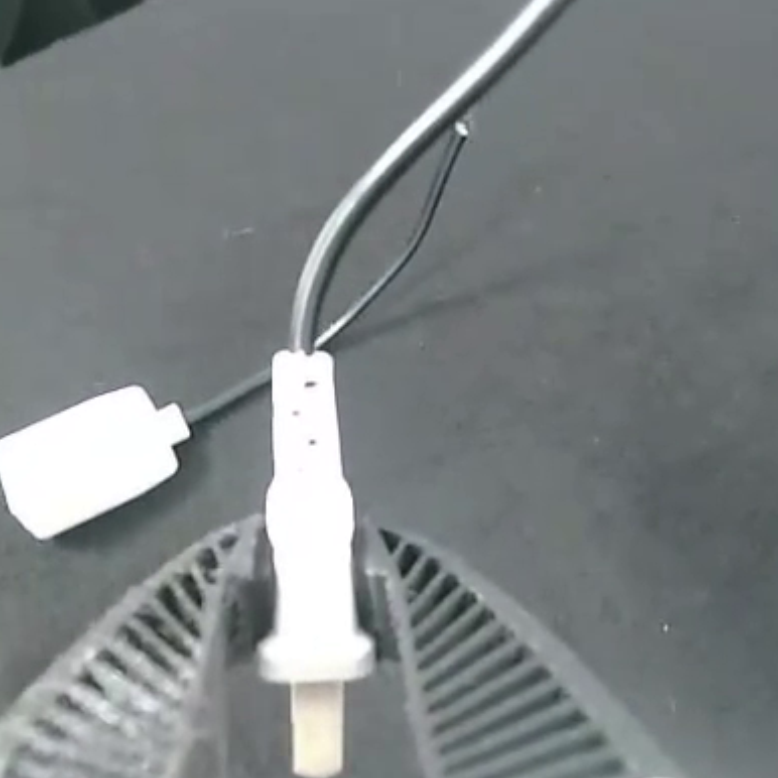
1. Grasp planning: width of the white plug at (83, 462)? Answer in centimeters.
around 3.3cm
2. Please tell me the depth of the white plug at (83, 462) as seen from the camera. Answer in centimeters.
around 27.3cm
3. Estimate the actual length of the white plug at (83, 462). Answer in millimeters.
around 58mm
